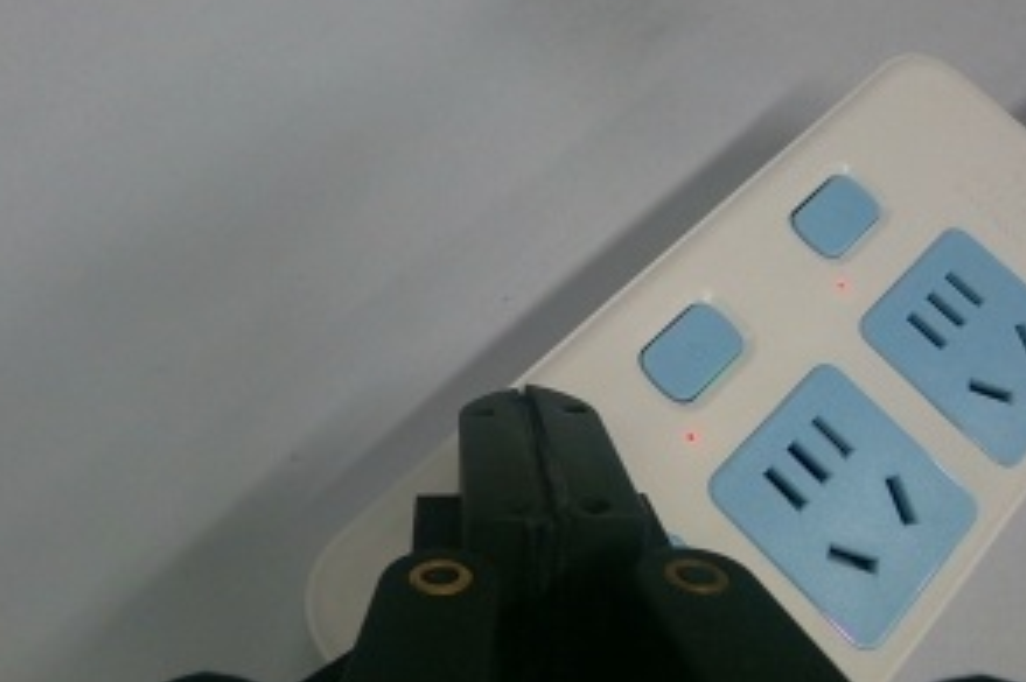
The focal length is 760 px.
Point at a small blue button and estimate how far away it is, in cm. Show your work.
Position in the image: (835, 218)
Edge pixels: (813, 194), (857, 239)
Size in the image = sqrt((857 - 813)**2 + (239 - 194)**2) = 63 px
Physical size ~ 1.1 cm
Depth = focal length * physical size / size in the image = 760 * 1.1 / 63 = 13.3 cm
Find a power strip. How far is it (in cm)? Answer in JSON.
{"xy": [845, 372], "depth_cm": 12.7}
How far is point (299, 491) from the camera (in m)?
0.139
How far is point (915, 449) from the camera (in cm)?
12.4
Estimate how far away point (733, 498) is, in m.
0.118
